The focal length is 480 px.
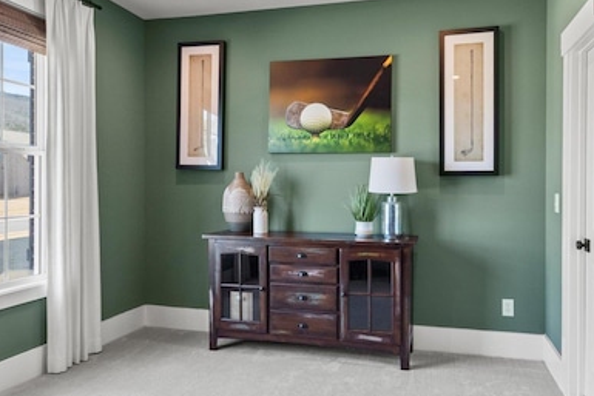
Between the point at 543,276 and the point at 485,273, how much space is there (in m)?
0.40

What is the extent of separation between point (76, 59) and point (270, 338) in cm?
242

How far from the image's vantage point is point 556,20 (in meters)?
3.03

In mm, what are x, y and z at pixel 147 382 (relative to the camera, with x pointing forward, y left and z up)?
(3108, 931, -1155)

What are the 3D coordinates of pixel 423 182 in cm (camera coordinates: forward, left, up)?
(364, -97, 12)

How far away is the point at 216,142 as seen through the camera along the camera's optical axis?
4.13m

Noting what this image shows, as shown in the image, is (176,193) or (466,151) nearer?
(466,151)

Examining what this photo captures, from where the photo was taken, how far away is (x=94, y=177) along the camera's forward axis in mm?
3575

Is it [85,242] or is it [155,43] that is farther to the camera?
[155,43]

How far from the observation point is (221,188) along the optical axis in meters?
4.19

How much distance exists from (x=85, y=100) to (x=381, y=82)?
2197mm

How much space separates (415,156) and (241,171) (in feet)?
4.73

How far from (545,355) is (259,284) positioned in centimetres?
208

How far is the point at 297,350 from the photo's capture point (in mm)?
3652

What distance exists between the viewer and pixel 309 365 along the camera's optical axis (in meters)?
3.35

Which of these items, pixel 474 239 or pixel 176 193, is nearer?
pixel 474 239

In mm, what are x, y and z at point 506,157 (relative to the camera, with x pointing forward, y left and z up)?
(3462, -1548, 299)

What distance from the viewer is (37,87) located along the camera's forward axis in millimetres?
3324

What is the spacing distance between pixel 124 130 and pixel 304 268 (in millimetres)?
1952

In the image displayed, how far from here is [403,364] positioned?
3.25 meters

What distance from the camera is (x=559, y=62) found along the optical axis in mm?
2944
